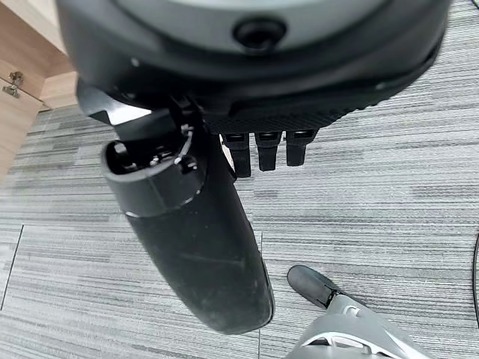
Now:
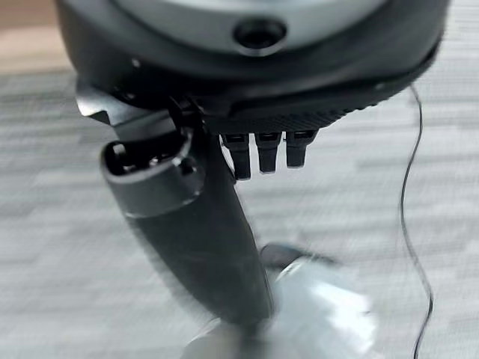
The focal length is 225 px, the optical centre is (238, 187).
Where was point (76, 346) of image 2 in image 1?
[136, 328]
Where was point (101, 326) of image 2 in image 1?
[154, 316]
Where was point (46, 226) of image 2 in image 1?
[125, 226]
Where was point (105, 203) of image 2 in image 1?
hidden
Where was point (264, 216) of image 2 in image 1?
[301, 247]
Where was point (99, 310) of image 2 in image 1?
[154, 303]
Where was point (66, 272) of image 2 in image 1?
[135, 266]
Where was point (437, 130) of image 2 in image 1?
out of view
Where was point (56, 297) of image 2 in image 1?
[127, 284]
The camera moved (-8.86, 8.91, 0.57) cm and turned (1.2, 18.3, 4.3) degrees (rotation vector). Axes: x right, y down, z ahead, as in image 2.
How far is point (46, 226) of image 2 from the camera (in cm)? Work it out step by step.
In image 1: (125, 226)
Lens distortion: small
Without the rotation = (125, 226) rotated by (-1.2, -18.3, -4.3) degrees = (17, 256)
Disparity in y = 256 - 226 = 30 px
Pixels from centre = 256 - 187 = 69 px
Depth = (focal length * move down - pixels from centre * move ahead) / disparity = (225 * 8.91 - 69 * 0.57) / 30 = (2004.75 - 39.33) / 30 = 1965.42 / 30 = 65.5 cm
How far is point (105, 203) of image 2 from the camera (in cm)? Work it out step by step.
In image 1: hidden, so can't triangulate
Depth by eye ≈ 66.4 cm
